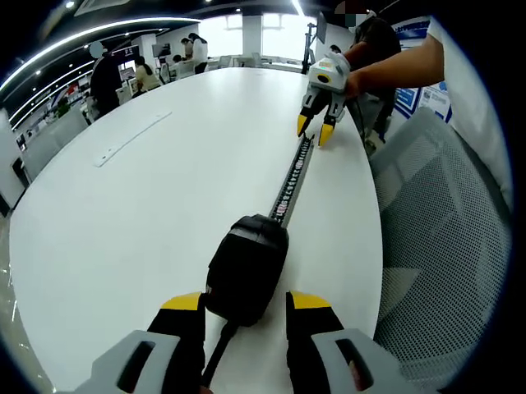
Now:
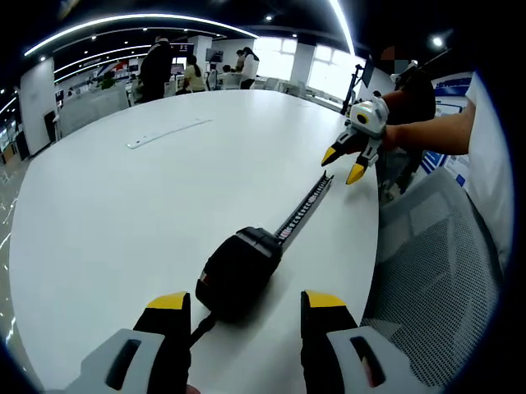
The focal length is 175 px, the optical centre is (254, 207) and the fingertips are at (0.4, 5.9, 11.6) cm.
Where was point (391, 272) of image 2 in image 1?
[396, 218]
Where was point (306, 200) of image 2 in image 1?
[293, 167]
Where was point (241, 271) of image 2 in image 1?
[249, 274]
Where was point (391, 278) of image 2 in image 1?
[398, 224]
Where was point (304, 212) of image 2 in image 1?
[295, 180]
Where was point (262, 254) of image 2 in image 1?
[267, 247]
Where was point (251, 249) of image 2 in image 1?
[254, 245]
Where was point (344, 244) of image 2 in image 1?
[344, 202]
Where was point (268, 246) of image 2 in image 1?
[270, 234]
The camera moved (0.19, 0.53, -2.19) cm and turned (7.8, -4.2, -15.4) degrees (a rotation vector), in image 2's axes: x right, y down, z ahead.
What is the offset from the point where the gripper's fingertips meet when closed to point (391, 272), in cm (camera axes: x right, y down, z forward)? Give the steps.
In image 1: (396, 218)
Lens distortion: too large to triangulate
Depth ~ 20.3 cm
Right of the camera ~ 22.3 cm
Down from the camera ~ 10.5 cm
Offset = (right, down, depth) - fingertips = (22.3, 10.5, 20.3) - (0.4, 5.9, 11.6) = (21.9, 4.6, 8.7) cm
Between the fingers? no
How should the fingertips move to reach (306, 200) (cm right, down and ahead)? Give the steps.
In image 1: (293, 167)
Lens distortion: small
With the camera's turn undone = (293, 167) rotated by (-7.8, 4.2, 15.4) degrees = (312, 204)
Parallax in x = 312 - 306 = 6 px, too small to triangulate
Depth ~ 29.8 cm
Right of the camera ~ 9.1 cm
Down from the camera ~ -1.2 cm
Offset = (right, down, depth) - fingertips = (9.1, -1.2, 29.8) - (0.4, 5.9, 11.6) = (8.7, -7.1, 18.2) cm
Between the fingers? no
